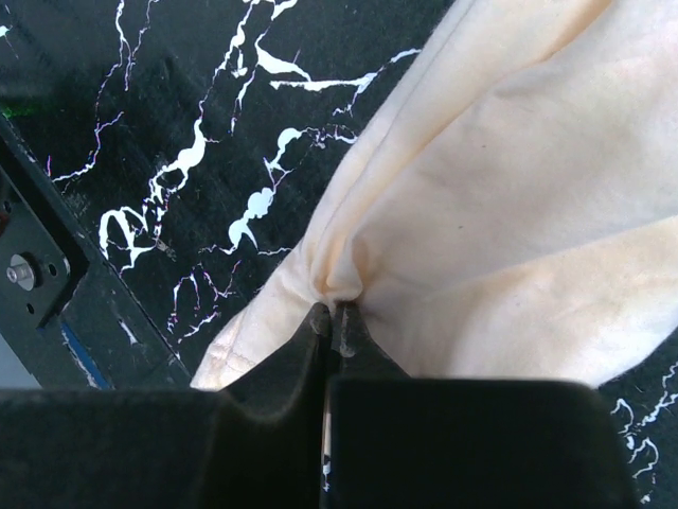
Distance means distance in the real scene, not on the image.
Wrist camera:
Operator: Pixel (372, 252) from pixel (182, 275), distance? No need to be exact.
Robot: 4 in
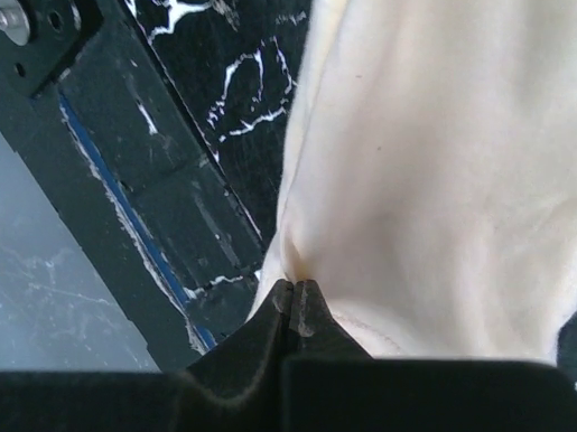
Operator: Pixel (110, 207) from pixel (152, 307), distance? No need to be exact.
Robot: 2 in
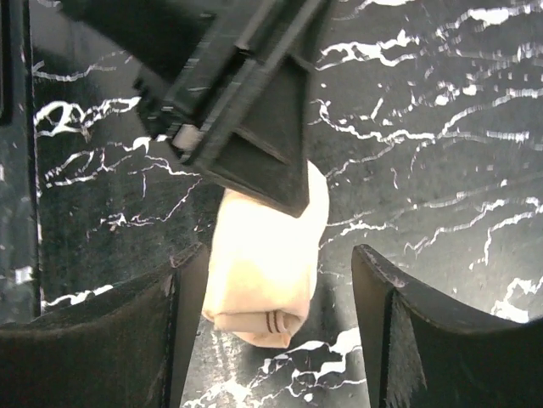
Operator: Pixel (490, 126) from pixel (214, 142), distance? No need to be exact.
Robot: 8 in
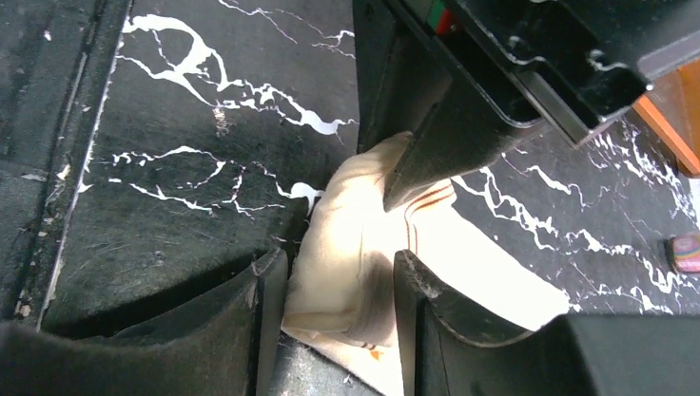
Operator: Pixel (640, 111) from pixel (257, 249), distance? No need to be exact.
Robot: 18 in
